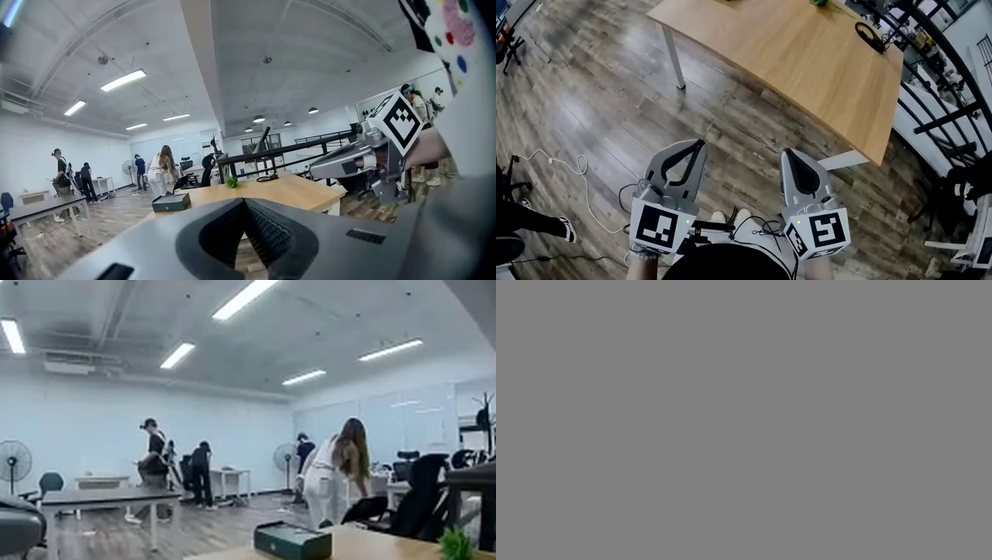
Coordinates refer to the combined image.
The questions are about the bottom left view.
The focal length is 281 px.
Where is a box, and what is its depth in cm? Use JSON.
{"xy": [293, 545], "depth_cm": 85.2}
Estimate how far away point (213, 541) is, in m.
3.59
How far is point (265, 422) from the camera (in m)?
7.55
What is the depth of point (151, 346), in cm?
579.4
